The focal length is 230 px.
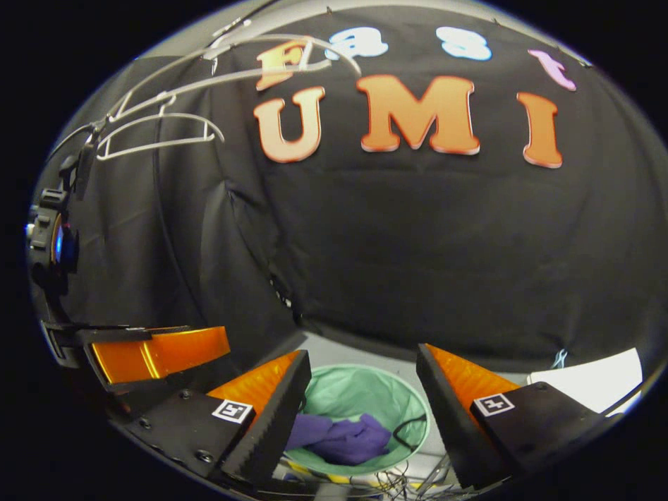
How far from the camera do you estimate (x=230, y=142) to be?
33.93 inches

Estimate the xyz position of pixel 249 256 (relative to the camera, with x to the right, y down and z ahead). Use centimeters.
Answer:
(-44.8, 3.3, 113.4)

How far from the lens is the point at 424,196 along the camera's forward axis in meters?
0.660

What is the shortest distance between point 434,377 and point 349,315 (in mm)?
947

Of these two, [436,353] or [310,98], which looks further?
[310,98]

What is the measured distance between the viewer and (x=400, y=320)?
89.9cm

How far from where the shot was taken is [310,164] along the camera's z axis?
0.771 meters

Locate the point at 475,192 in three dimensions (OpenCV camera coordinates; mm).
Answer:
(435, -210, 586)

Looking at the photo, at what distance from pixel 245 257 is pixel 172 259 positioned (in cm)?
45.1

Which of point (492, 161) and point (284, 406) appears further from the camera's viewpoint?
point (492, 161)

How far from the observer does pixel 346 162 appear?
71.6 cm

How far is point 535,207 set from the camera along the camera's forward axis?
508mm

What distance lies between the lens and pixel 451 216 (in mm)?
651

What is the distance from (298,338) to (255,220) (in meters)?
0.745

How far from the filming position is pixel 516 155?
1.544 feet

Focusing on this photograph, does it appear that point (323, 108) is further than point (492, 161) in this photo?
Yes

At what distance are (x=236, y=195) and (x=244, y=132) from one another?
1.163 feet

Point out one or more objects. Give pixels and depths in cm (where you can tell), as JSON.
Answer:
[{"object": "black cloth wall", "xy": [468, 259], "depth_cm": 68.1}, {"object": "clothes", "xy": [343, 437]}, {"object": "white sheet", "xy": [598, 386]}]
